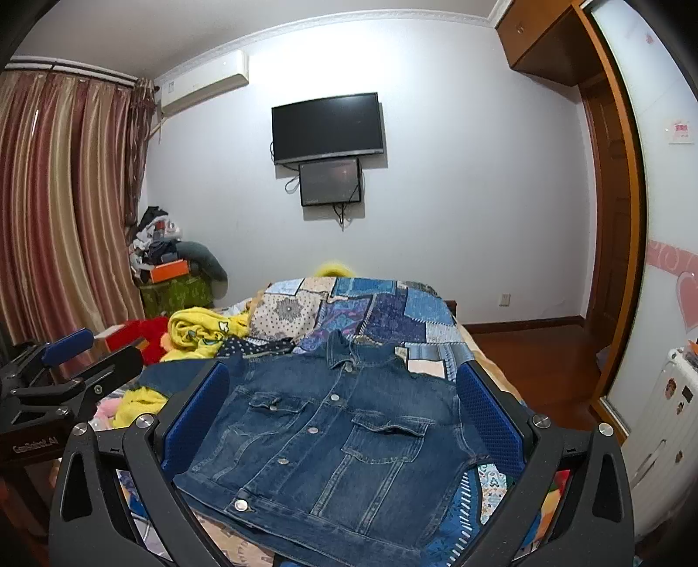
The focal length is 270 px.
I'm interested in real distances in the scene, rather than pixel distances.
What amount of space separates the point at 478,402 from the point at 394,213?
170.7cm

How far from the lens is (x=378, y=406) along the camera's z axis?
0.49 m

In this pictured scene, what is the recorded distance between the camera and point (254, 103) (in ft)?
5.17

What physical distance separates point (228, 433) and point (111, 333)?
1072 millimetres

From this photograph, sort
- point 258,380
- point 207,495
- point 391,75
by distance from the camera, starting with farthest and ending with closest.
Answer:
point 391,75 > point 258,380 > point 207,495

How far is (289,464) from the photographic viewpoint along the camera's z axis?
1.016ft

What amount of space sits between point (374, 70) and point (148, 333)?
1990 mm

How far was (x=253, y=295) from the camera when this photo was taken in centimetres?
200.3

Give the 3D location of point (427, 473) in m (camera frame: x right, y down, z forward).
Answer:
(0.118, 0.249, 0.285)

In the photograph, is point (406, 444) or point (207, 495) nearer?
point (207, 495)

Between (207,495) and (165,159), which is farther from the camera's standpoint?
(165,159)

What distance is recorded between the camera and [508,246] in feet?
5.31

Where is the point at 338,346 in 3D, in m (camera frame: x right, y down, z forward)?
(-0.004, 0.143, 0.649)

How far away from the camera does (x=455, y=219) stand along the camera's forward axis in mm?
1634

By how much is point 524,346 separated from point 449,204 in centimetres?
111.9

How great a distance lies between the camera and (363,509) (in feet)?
0.75

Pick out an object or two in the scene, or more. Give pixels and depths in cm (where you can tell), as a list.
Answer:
- white appliance [668,436]
- jacket [332,441]: 38.3 cm

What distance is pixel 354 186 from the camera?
1599mm
